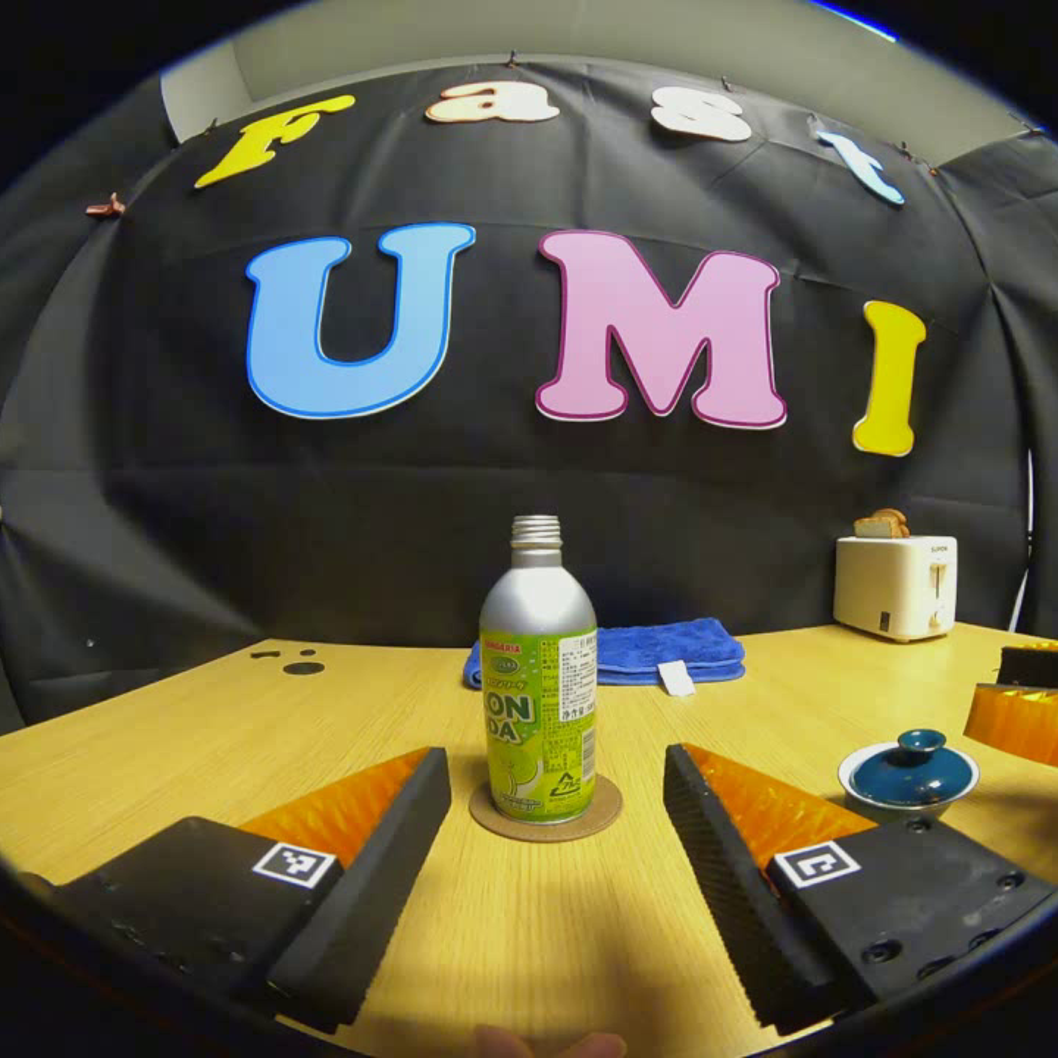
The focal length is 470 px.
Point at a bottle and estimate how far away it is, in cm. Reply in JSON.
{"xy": [538, 691], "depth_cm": 22.2}
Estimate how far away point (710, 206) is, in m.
0.577
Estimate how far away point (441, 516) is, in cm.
60.3
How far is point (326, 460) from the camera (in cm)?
57.5
